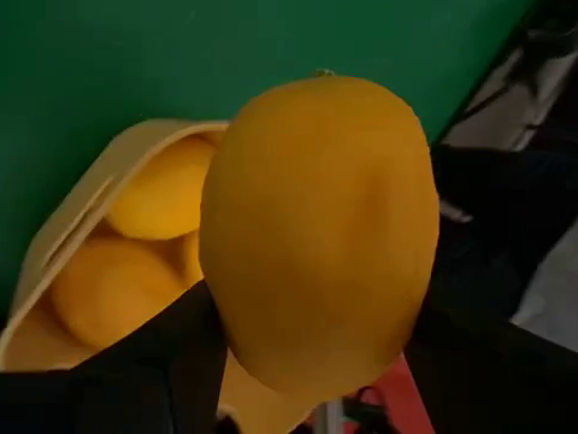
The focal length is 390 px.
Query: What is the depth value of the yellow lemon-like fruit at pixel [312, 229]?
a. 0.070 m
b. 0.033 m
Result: a.
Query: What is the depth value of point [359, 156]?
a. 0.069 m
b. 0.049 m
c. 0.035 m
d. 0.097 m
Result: a.
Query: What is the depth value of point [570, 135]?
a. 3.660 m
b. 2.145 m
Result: b.
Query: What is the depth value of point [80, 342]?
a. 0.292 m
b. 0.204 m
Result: b.
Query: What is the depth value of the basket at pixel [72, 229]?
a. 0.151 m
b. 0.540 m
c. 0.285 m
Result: a.
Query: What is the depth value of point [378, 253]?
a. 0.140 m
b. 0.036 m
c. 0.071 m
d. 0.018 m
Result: c.
